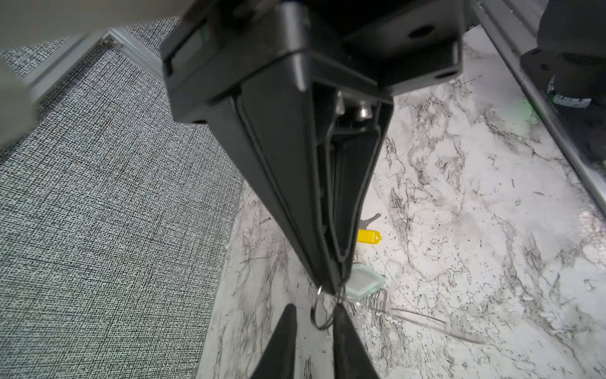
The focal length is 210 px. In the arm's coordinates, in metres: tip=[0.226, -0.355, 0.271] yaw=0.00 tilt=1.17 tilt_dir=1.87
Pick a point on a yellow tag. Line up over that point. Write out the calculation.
Yellow tag: pixel (368, 236)
Spot straight below the gripper: (430, 339)
Offset right in the image ≈ -0.054 m
Offset up in the image ≈ 0.146 m
Image right, in the arm's axes = (cos(yaw), sin(yaw)) = (cos(0.00), sin(0.00)) = (1.000, 0.000)
Image up, in the arm's axes = (-sin(yaw), cos(yaw)) = (0.000, 1.000)
Move = offset right · image right + offset up · image up = -0.054 · (1.000, 0.000) + 0.146 · (0.000, 1.000) = (-0.054, 0.146) m
Goal = tip + move = (0.226, -0.355) + (-0.054, 0.146) = (0.172, -0.209) m
Length of the move = √((-0.054)² + 0.146²) = 0.156 m
Lined up before the move (within 0.02 m)? 0.156 ≥ 0.02, so no
